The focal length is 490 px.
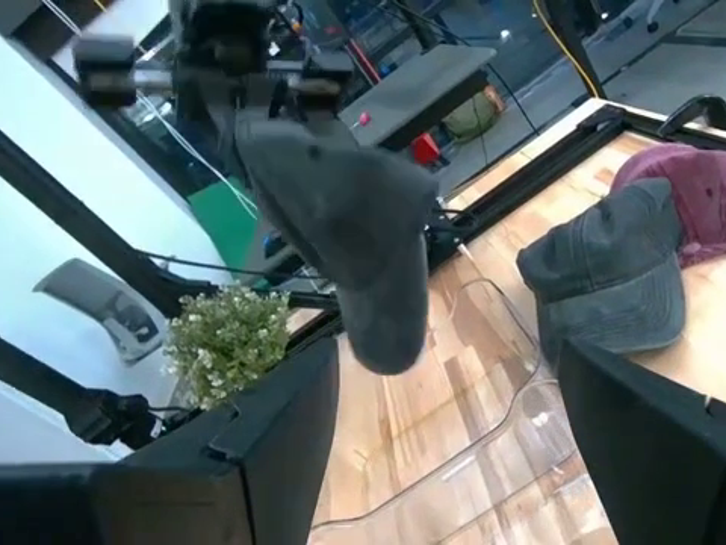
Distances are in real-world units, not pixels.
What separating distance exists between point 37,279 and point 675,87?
3.663 meters

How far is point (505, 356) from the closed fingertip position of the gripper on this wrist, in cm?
46.4

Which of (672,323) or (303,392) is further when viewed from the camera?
(672,323)

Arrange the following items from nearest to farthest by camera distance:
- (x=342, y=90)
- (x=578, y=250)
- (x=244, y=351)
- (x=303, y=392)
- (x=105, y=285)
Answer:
1. (x=303, y=392)
2. (x=342, y=90)
3. (x=578, y=250)
4. (x=244, y=351)
5. (x=105, y=285)

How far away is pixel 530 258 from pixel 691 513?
0.503 metres

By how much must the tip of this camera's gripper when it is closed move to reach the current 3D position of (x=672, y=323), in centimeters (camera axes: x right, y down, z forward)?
(25.3, 2.7, 30.1)

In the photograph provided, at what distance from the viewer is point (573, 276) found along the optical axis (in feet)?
1.541

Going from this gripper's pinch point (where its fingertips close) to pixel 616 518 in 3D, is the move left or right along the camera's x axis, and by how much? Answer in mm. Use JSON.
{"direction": "right", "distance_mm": 22}

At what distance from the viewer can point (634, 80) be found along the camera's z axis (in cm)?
270.7

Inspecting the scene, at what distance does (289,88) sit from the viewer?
1.252ft

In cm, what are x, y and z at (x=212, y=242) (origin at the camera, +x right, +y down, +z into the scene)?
(-112.3, -22.4, 383.4)

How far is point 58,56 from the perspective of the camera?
348.7 centimetres

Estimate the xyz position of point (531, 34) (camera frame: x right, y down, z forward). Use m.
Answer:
(1.226, -1.731, 3.437)

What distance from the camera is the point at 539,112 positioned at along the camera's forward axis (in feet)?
10.563

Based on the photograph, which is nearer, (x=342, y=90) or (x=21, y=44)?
(x=342, y=90)

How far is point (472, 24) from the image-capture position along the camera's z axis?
11.158 feet

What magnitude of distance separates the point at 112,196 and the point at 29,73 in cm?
90.7

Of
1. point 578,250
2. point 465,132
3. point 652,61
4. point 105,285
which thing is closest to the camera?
point 578,250

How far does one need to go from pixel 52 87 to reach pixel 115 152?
0.531 m

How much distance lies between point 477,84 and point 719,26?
8.118ft

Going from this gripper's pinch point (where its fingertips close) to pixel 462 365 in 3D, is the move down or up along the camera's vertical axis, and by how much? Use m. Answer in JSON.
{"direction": "down", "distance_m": 0.093}

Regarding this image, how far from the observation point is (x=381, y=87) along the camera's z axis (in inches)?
59.30

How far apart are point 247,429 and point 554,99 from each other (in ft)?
11.890

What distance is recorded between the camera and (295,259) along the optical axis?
117.0 centimetres

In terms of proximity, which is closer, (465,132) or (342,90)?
(342,90)

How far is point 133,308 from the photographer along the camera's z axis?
330.5 centimetres

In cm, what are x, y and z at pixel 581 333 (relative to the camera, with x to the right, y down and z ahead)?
(20.1, 5.6, 43.3)
